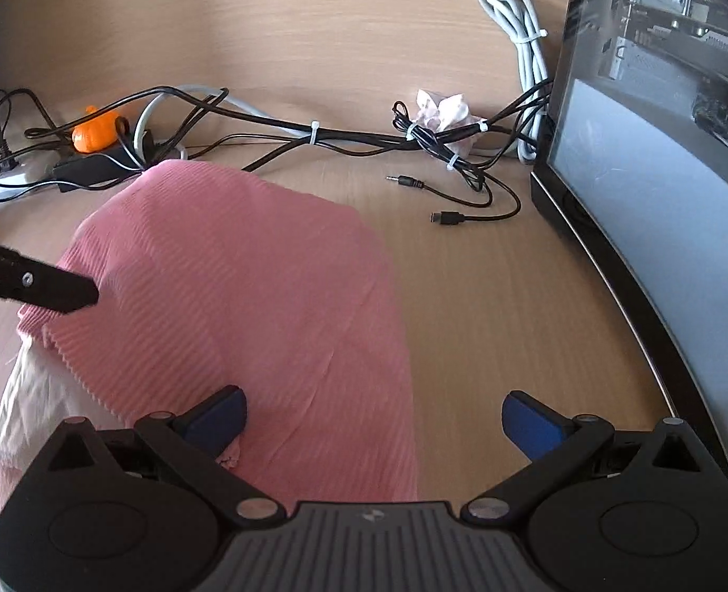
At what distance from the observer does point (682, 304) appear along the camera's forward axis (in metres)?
0.142

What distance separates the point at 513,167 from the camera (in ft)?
1.151

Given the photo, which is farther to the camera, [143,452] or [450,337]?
[450,337]

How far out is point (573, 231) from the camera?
247 mm

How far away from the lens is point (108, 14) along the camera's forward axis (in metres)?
0.263

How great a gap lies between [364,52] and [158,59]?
21.0 centimetres

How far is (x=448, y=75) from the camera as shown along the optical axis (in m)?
0.324

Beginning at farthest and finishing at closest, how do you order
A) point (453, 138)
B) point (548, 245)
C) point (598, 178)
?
1. point (453, 138)
2. point (548, 245)
3. point (598, 178)

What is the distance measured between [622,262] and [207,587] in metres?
0.238

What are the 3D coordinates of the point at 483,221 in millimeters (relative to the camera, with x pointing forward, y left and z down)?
(284, -90, -56)

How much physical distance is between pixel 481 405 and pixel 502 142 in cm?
27.6

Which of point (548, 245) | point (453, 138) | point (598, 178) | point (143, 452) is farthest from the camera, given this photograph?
point (453, 138)

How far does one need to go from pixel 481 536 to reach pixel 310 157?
34.1 cm

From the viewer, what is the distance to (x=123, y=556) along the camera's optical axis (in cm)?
3.9

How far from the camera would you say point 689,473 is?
51mm

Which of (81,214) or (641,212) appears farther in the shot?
(81,214)

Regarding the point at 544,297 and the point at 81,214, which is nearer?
the point at 544,297

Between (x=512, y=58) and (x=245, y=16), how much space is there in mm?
253

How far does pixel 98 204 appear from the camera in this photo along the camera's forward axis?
0.965 feet

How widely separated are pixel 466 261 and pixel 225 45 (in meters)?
0.301

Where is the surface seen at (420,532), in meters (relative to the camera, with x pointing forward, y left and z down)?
(0.051, -0.008, 0.035)

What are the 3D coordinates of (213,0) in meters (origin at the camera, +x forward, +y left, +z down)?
(0.272, 0.143, -0.278)

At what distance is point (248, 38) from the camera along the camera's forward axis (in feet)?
0.991
